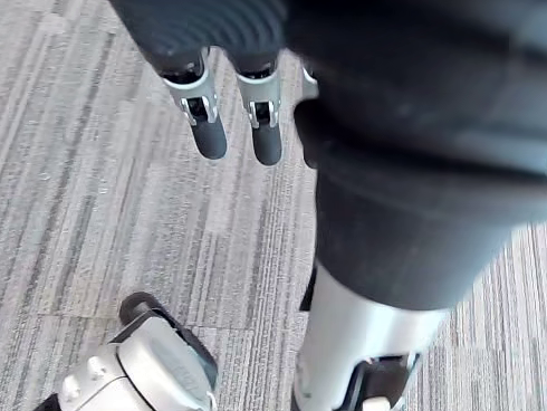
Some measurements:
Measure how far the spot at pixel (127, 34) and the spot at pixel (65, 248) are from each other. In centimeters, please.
The distance from the spot at pixel (127, 34) to the spot at pixel (65, 248) is 38.7 cm.

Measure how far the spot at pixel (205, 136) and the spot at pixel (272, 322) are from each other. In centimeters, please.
The distance from the spot at pixel (205, 136) to the spot at pixel (272, 322) is 45.9 cm.

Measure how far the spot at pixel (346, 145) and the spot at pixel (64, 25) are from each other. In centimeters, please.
The distance from the spot at pixel (346, 145) to the spot at pixel (64, 25) is 71.5 cm.

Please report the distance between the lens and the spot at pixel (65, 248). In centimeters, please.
The distance from the camera to the spot at pixel (65, 248) is 52.6 cm.

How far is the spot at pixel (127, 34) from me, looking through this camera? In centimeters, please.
Along the camera's viewing axis, the spot at pixel (127, 34) is 64.4 cm out.

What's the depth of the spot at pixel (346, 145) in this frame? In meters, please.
The depth of the spot at pixel (346, 145) is 0.061 m.

